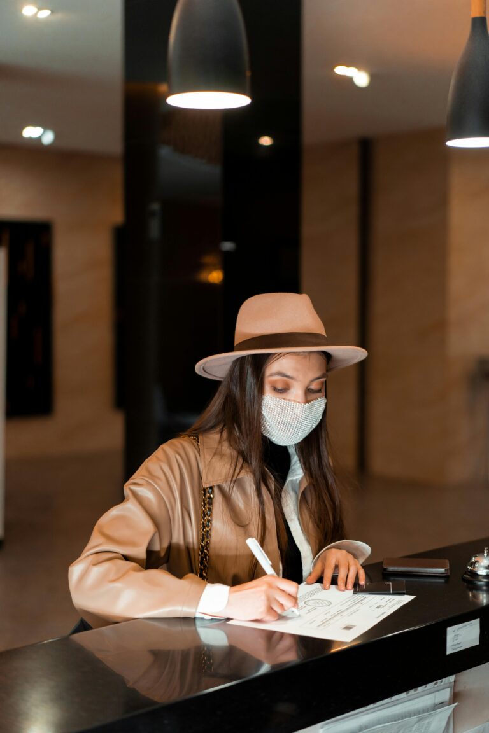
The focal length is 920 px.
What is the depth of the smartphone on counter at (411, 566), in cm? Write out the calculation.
Opposite edges: (382, 565), (449, 568)
Actual span ≈ 15.8 cm
Span in the image = sqrt((449 - 382)^2 + (568 - 565)^2) = 67 px
Distance from the camera = focal length * actual span / span in the image = 920 * 15.8 / 67 = 217.0 cm
